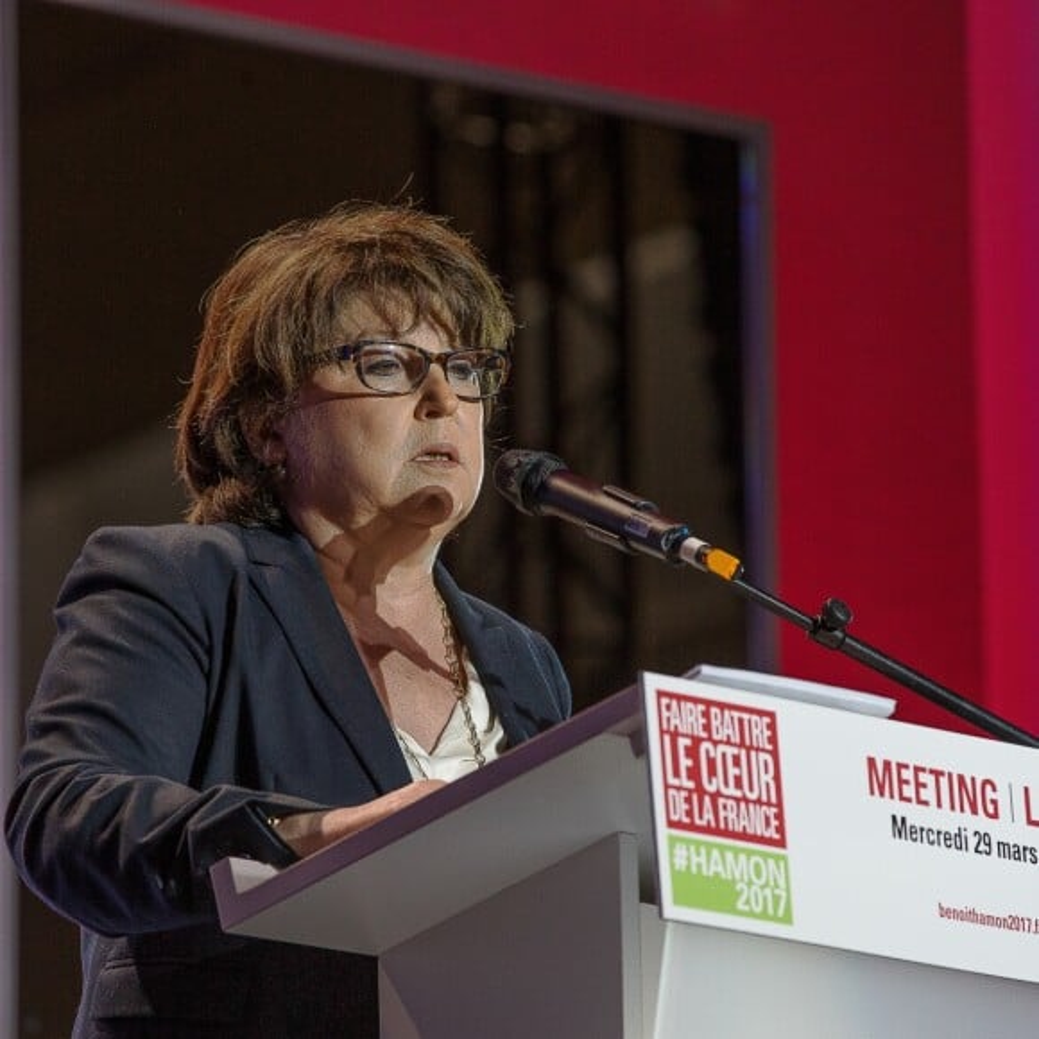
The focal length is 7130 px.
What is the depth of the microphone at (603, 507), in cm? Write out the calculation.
Edge pixels: (495, 463), (738, 579)
Actual size parallel to the image plane ≈ 17.1 cm
Size in the image = √((738 − 495)² + (579 − 463)²) = 269 px
Depth = focal length × actual size ÷ size in the image = 7130 × 17.1 ÷ 269 = 453.2 cm
